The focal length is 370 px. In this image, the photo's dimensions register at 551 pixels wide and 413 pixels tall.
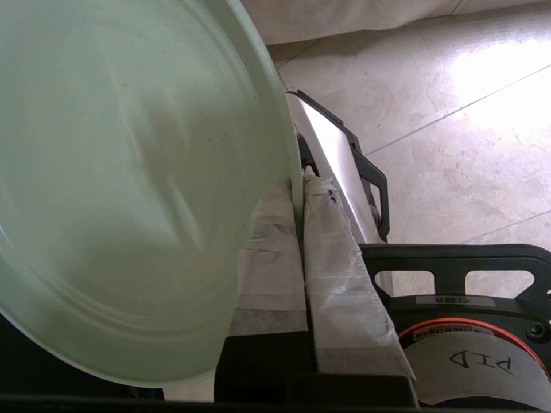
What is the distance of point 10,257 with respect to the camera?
0.19m

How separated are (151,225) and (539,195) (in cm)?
102.5

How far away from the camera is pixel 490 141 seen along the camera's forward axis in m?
0.92

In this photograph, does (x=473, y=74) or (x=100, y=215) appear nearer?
(x=100, y=215)

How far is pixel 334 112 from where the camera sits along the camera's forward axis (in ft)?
3.31

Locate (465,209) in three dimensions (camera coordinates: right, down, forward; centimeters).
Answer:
(49.9, 0.7, 97.7)

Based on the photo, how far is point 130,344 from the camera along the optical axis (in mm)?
191

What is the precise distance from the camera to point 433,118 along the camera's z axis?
947 mm

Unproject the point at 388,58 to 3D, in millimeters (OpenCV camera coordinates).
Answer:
(286, -378, 942)

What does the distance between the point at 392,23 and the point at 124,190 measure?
60.2 cm

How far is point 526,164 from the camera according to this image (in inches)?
35.98

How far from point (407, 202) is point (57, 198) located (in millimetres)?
950

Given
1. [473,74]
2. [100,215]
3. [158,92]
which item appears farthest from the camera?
[473,74]

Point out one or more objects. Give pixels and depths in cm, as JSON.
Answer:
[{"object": "plate", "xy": [88, 190], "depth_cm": 19.7}]

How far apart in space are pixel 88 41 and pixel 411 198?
96.4 cm

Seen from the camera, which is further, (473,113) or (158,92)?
(473,113)

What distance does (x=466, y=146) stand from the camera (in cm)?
94.1

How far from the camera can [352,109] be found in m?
0.99
